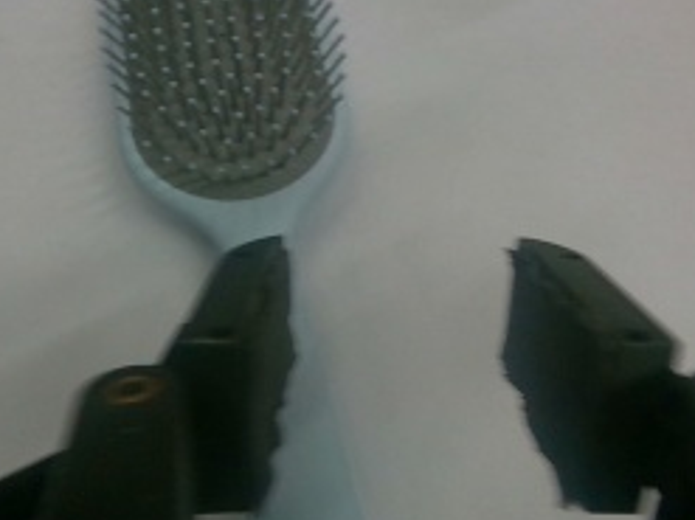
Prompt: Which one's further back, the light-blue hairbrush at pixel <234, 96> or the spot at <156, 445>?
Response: the light-blue hairbrush at pixel <234, 96>

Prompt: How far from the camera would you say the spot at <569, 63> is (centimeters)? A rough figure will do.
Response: 22 centimeters

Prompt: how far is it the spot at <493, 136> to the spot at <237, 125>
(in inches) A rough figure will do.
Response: 3 inches

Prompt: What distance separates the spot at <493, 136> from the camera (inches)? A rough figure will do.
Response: 8 inches

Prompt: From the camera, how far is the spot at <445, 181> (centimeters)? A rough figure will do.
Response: 21 centimeters

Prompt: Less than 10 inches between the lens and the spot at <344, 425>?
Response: yes

